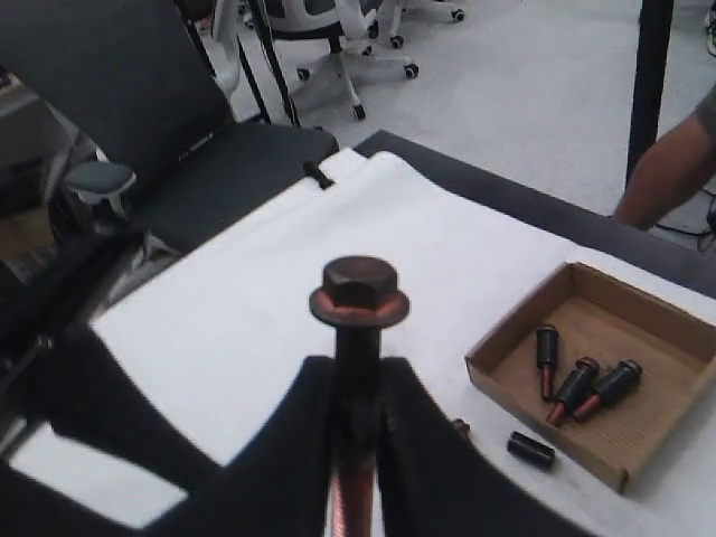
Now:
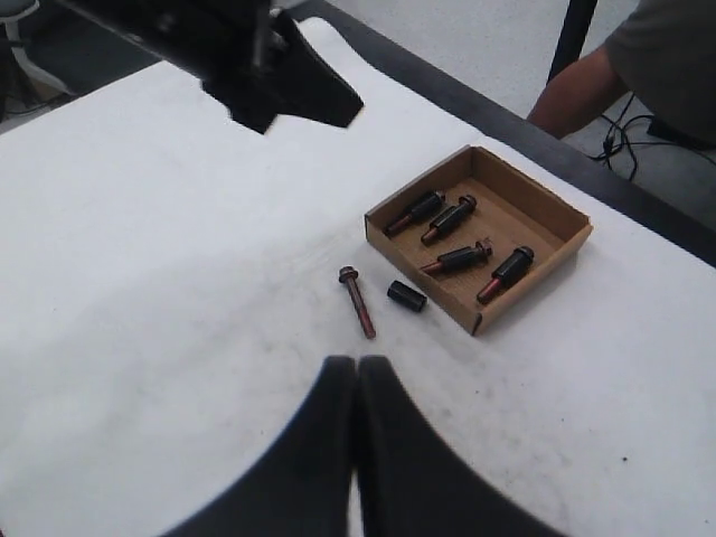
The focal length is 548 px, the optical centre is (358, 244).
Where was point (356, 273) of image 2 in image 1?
[467, 426]
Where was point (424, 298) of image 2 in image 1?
[551, 450]
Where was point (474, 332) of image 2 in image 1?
[622, 491]
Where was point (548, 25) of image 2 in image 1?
[613, 103]
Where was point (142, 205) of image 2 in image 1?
[236, 370]
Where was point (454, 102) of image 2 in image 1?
[538, 215]
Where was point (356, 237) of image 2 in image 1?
[459, 381]
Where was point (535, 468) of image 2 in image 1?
out of view
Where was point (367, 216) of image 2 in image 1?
[468, 358]
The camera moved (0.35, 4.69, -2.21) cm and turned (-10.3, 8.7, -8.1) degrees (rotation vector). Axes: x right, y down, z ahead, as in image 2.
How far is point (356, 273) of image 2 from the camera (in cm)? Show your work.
In image 1: (467, 426)
Lens distortion: small
Without the rotation = (467, 426) rotated by (10.3, -8.7, 8.1) degrees = (361, 327)
Disparity in y = 327 - 273 = 54 px
Pixels from centre = 327 - 244 = 83 px
Depth = (focal length * move down - pixels from centre * move ahead) / disparity = (548 * 4.69 - 83 * (-2.21)) / 54 = (2570.12 - (-183.43)) / 54 = 2753.55 / 54 = 51.0 cm
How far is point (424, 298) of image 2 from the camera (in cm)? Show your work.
In image 1: (551, 450)
Lens distortion: small
Without the rotation = (551, 450) rotated by (10.3, -8.7, 8.1) degrees = (433, 356)
Disparity in y = 356 - 298 = 58 px
Pixels from centre = 356 - 244 = 112 px
Depth = (focal length * move down - pixels from centre * move ahead) / disparity = (548 * 4.69 - 112 * (-2.21)) / 58 = (2570.12 - (-247.52)) / 58 = 2817.64 / 58 = 48.6 cm
